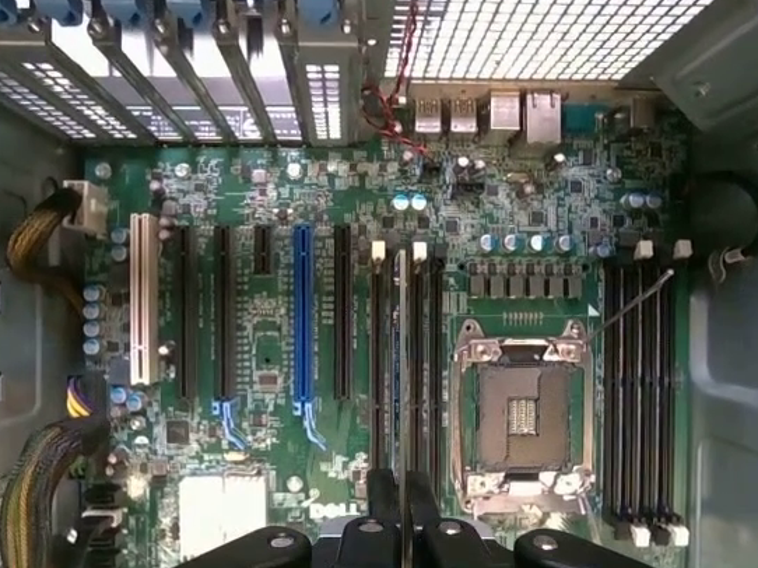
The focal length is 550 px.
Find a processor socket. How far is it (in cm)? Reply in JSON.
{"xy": [522, 413], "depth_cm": 29.1}
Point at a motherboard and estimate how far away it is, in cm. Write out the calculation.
Position in the image: (259, 371)
Edges: (84, 348), (685, 338)
Size in the image = sqrt((685 - 84)^2 + (348 - 338)^2) = 601 px
Real size: about 31.6 cm
Depth = focal length * real size / size in the image = 550 * 31.6 / 601 = 28.9 cm
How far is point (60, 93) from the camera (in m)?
0.22
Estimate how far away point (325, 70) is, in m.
0.20
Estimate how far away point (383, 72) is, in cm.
24.5
